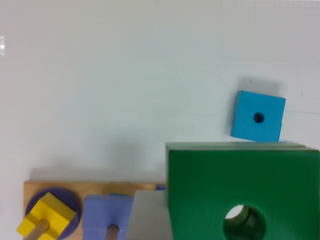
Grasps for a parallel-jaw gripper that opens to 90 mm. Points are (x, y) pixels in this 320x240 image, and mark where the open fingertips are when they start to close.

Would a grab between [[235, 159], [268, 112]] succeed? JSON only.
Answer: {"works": false, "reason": "finger_hits_object"}

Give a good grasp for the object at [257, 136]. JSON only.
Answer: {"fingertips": [[226, 112], [283, 122]]}

